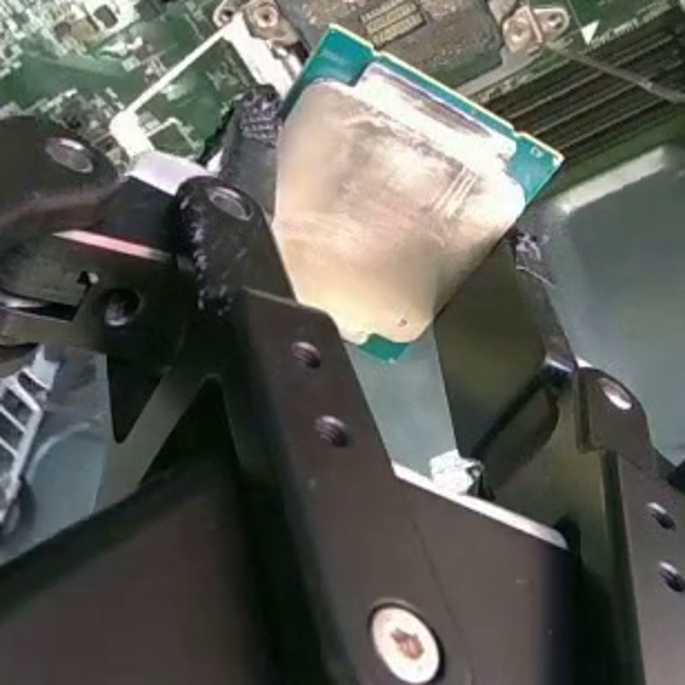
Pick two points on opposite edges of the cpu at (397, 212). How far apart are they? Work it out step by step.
Physical size ≈ 4.0 cm
Endpoints: (277, 142), (477, 259)
Size in the image = sqrt((477 - 277)^2 + (259 - 142)^2) = 232 px
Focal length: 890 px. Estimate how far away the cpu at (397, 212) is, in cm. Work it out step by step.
Depth = focal length * physical size / size in the image = 890 * 4.0 / 232 = 15.3 cm
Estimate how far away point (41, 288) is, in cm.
10.1
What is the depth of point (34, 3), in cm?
29.2
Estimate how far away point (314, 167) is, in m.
0.14
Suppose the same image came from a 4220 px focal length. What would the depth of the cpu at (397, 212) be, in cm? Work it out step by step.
Depth = focal length * physical size / size in the image = 4220 * 4.0 / 232 = 72.8 cm
